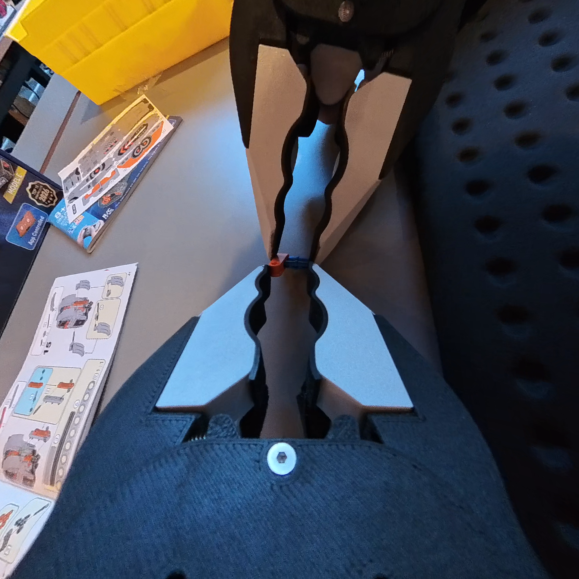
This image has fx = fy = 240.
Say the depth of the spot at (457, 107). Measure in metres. 0.138 m
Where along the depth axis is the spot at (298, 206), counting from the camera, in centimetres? 18.4 cm
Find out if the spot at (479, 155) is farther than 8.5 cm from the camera yes
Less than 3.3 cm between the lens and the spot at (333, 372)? no
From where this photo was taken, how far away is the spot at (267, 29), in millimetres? 103 mm
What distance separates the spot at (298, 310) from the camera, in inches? 6.2 in
